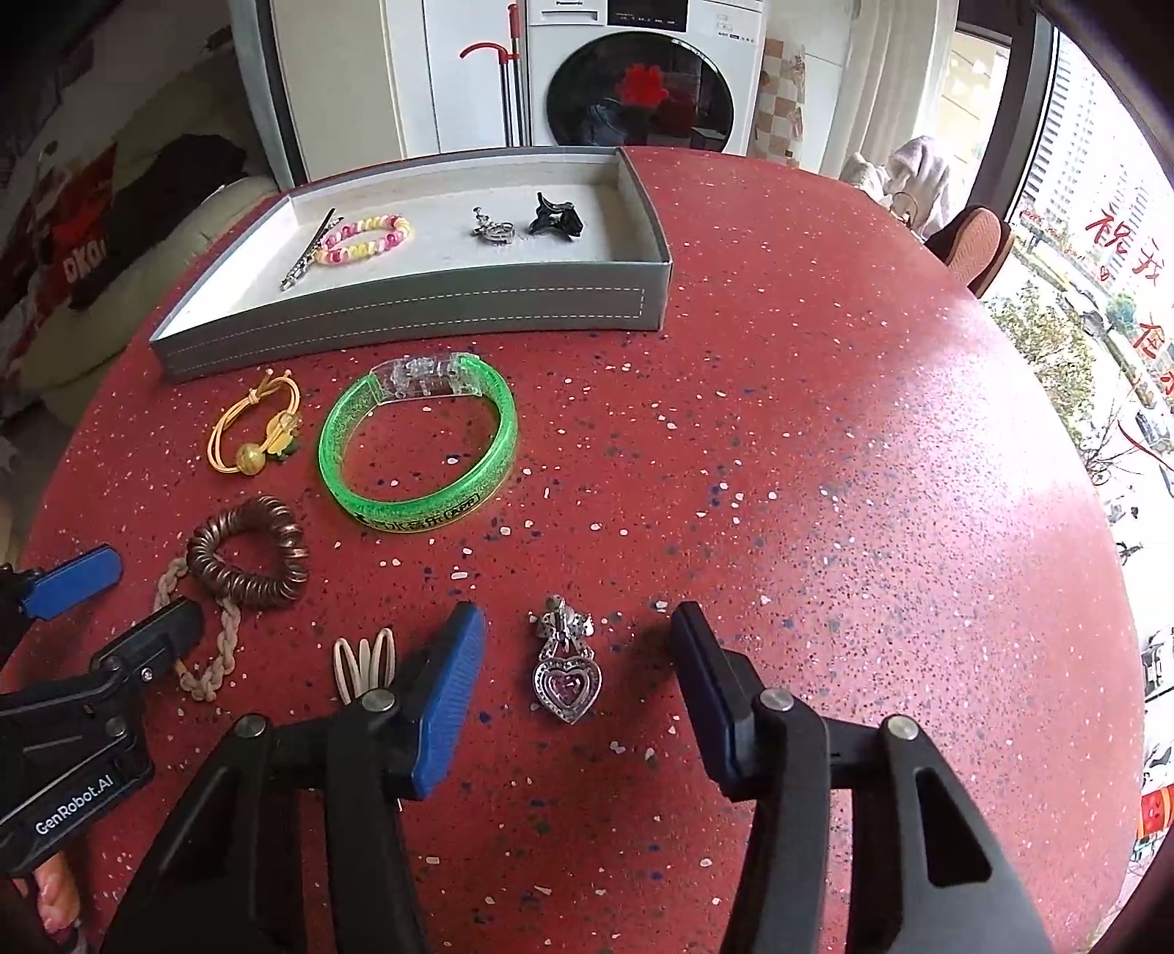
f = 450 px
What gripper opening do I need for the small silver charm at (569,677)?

1.5 cm, roughly.

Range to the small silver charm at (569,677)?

About 11.6 cm.

